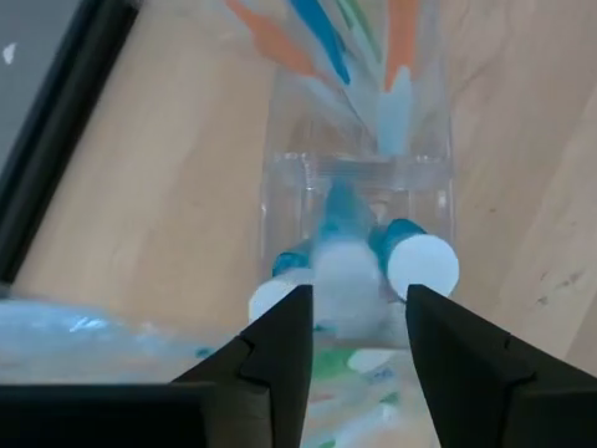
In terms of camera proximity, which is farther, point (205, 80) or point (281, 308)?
point (205, 80)

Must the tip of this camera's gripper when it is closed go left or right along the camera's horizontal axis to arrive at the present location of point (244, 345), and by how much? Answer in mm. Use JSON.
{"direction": "left", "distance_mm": 26}

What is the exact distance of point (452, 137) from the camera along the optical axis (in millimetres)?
214

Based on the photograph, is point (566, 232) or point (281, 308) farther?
point (566, 232)

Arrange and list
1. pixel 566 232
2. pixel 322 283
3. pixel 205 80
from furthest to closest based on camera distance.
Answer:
pixel 205 80 → pixel 566 232 → pixel 322 283

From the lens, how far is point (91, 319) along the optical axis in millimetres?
241

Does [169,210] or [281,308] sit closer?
[281,308]

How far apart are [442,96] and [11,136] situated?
238 mm

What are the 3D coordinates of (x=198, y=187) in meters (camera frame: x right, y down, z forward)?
(-0.057, -0.021, 0.233)

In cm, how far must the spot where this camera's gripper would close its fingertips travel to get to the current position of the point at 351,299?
1.5

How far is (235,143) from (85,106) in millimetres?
90

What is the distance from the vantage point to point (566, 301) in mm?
205

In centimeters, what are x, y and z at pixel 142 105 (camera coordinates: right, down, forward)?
(-9.0, -6.9, 23.8)

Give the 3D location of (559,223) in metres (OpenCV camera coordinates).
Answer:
(0.139, 0.000, 0.206)

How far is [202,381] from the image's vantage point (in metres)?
0.059

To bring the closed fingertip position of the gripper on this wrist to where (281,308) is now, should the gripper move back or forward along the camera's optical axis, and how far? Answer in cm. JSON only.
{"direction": "back", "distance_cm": 2.0}

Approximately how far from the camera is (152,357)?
236 mm

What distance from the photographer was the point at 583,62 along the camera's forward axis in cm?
20.5

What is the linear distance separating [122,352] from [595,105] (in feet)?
0.973

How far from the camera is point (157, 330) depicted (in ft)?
0.773

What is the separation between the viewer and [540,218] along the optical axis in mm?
208

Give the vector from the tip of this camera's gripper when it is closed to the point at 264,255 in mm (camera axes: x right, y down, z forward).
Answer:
(-35, -2, 118)

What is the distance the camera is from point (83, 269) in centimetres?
24.2

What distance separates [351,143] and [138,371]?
0.178 m

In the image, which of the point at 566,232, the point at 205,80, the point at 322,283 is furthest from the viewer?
the point at 205,80

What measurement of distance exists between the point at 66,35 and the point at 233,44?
0.297 feet

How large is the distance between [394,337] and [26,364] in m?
0.226
